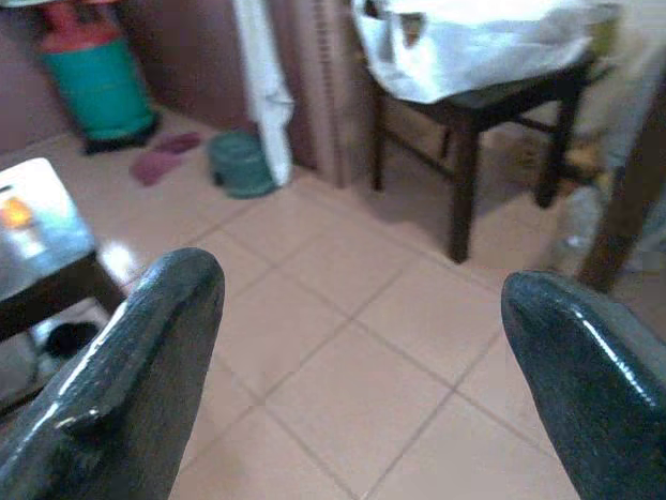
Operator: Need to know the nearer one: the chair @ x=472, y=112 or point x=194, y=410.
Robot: point x=194, y=410
